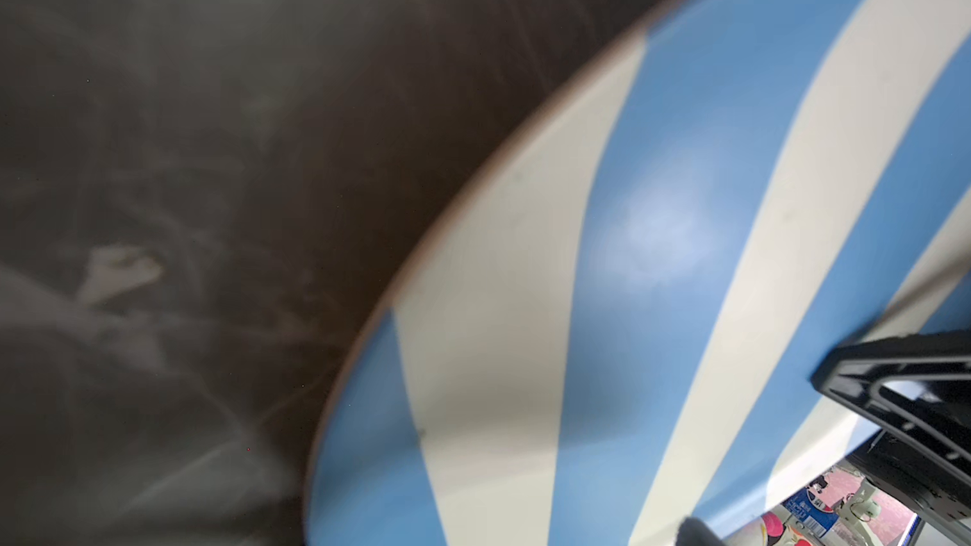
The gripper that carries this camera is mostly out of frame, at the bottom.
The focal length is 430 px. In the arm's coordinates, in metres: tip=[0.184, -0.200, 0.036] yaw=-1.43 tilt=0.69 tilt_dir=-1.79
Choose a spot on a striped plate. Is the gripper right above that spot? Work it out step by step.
Striped plate: at (825, 102)
Going straight down, the gripper lands at: (482, 495)
Offset right in the image ≈ 0.045 m
Offset up in the image ≈ 0.082 m
Image right, in the arm's axes = (cos(yaw), sin(yaw)) = (cos(-1.43), sin(-1.43)) = (0.140, -0.990)
Image up, in the arm's axes = (-sin(yaw), cos(yaw)) = (0.990, 0.140)
Move = offset right × image right + offset up × image up = 0.045 × (0.140, -0.990) + 0.082 × (0.990, 0.140) = (0.087, -0.033) m
Goal = tip + move = (0.184, -0.200) + (0.087, -0.033) = (0.271, -0.233) m
Distance to move = √(0.087² + (-0.033)²) = 0.093 m
Lined up (within 0.02 m)? 0.093 ≥ 0.02, so no
